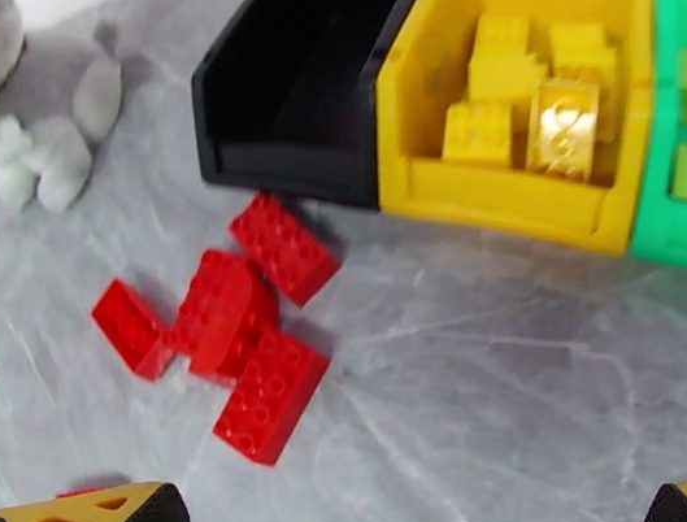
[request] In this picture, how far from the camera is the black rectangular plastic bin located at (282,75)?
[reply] 35.5 cm
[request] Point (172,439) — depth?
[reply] 29.1 cm
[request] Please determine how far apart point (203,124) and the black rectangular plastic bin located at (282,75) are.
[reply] 7.9 cm
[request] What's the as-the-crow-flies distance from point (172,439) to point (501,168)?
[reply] 23.1 cm
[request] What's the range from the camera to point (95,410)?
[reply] 32.0 cm
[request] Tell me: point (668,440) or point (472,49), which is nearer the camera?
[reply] point (668,440)
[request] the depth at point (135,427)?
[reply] 30.4 cm
